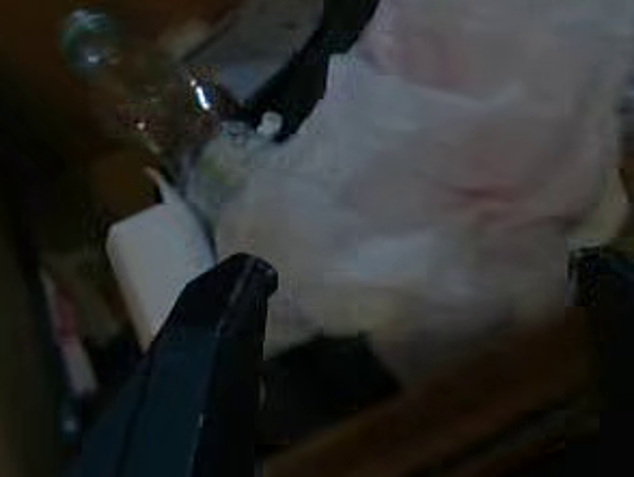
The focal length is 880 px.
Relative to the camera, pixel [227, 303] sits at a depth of 9cm.
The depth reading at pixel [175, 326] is 9cm.
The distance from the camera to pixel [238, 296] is 10cm.
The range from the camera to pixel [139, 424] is 8cm.
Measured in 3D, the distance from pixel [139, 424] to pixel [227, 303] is 2cm.
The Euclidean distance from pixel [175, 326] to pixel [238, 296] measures 1cm.
